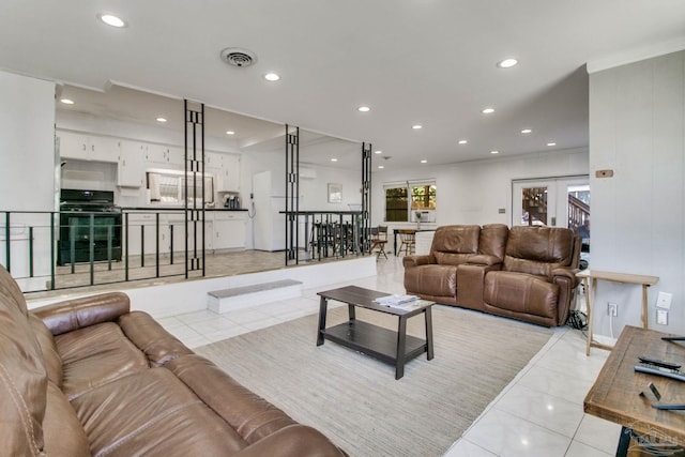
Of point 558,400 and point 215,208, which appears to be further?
point 215,208

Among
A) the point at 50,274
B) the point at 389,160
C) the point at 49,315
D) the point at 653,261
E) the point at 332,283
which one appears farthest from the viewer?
the point at 389,160

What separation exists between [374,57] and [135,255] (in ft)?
18.1

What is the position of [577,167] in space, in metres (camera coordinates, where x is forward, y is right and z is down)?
(6.97, 4.93, -1.28)

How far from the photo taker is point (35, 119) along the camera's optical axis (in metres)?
3.49

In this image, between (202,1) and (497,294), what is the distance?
12.6 ft

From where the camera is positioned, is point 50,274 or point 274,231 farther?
point 274,231

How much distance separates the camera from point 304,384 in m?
2.30

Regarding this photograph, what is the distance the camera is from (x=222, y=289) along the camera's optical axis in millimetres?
4281

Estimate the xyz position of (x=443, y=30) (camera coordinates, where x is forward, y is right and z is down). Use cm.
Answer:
(256, 78, -153)

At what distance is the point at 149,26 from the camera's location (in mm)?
2512

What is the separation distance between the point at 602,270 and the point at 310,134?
4.72 metres

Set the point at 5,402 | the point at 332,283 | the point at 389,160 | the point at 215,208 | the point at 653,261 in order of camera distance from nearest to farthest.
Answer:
the point at 5,402
the point at 653,261
the point at 332,283
the point at 215,208
the point at 389,160

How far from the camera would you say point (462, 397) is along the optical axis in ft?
7.07

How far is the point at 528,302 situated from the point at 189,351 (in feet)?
10.8

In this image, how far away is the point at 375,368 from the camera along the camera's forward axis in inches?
100

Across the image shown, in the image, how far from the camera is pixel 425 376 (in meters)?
2.44

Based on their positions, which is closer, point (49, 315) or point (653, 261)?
point (49, 315)

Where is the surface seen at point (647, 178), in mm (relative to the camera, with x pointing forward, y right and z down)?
(2789, 2557, -423)

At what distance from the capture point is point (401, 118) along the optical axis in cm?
488

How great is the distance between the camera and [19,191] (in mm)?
3438

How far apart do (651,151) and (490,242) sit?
77.1 inches

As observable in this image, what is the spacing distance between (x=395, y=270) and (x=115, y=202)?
5452 millimetres
